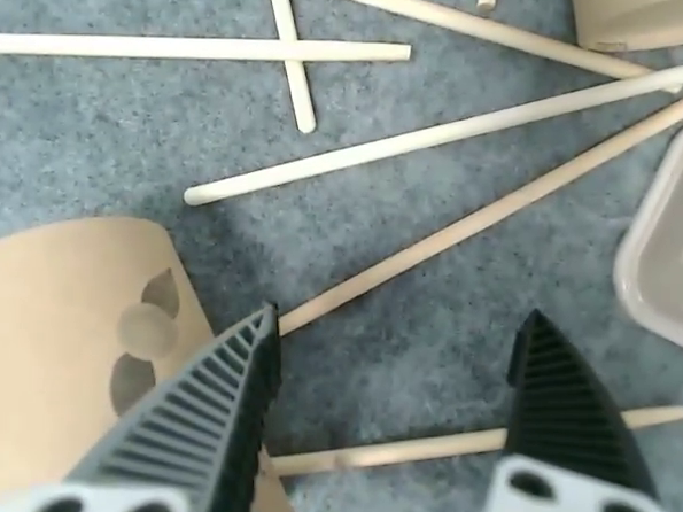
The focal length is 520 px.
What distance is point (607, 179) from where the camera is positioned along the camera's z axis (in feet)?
0.550

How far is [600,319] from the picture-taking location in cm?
16.4

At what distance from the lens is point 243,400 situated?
0.326 ft

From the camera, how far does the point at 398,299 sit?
0.169 meters

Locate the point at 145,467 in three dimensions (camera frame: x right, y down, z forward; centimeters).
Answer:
(-3.2, 3.4, 8.5)

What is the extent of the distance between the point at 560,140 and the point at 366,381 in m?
0.100

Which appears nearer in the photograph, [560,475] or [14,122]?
[560,475]

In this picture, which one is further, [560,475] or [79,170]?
[79,170]

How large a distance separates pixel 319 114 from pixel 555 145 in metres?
0.077

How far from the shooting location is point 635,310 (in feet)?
0.522

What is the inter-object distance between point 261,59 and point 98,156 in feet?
0.203

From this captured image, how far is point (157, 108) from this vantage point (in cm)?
16.9

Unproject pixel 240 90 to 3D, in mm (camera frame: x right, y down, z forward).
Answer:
(-33, -55, 170)

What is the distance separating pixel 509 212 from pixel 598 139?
0.039m

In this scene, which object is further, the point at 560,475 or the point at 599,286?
the point at 599,286

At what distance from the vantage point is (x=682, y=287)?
15.9 centimetres

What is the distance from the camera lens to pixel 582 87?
0.171 m

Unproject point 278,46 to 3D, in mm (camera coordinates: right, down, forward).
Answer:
(-21, -68, 169)

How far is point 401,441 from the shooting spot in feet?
0.545

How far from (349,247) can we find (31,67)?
0.117 m

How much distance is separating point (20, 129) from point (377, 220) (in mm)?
118
